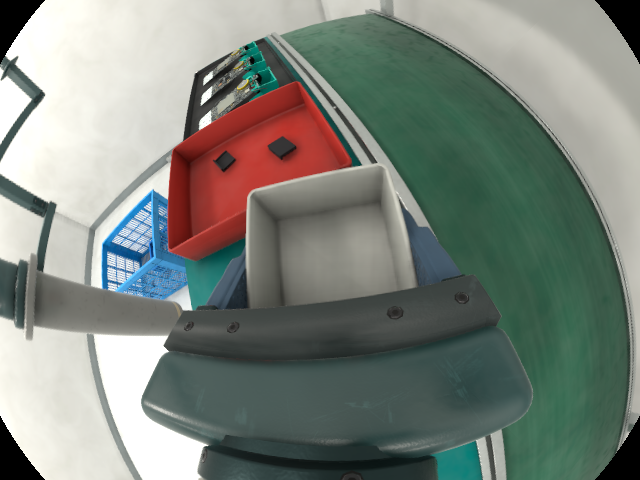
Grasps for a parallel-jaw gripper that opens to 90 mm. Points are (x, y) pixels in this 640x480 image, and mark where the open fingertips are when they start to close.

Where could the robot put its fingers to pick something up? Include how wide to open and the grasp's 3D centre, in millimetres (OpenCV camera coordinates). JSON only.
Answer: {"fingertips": [[267, 160], [297, 137]], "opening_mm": 48, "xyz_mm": [-46, -112, 252]}

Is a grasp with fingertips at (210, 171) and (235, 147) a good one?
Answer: Yes

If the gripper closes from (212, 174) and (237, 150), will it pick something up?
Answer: Yes

